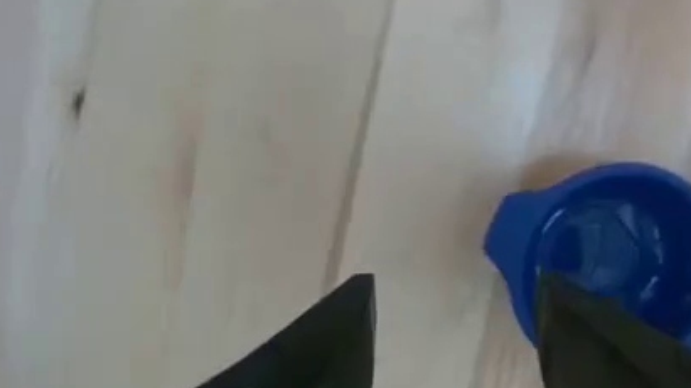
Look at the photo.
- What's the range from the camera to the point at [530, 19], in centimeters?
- 14.3 cm
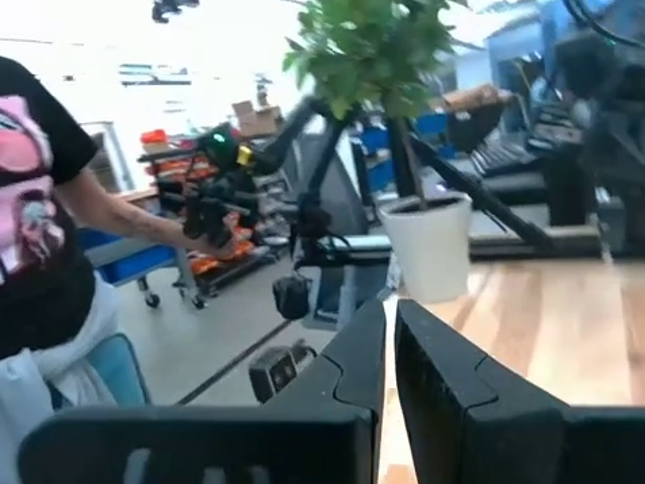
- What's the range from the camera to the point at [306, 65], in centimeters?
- 56.2 cm
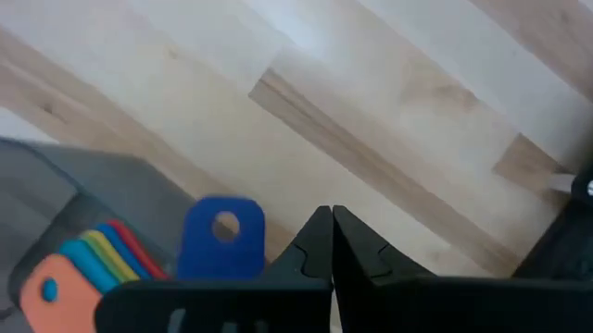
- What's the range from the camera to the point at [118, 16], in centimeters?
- 18.0 cm
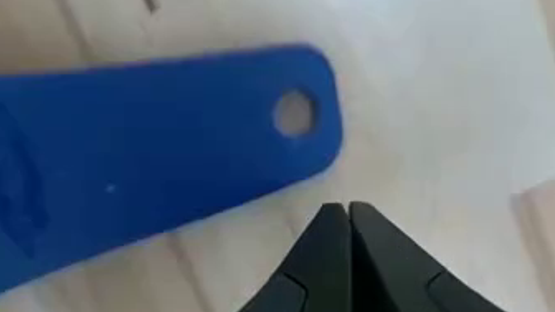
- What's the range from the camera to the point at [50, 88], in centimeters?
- 10.4 cm
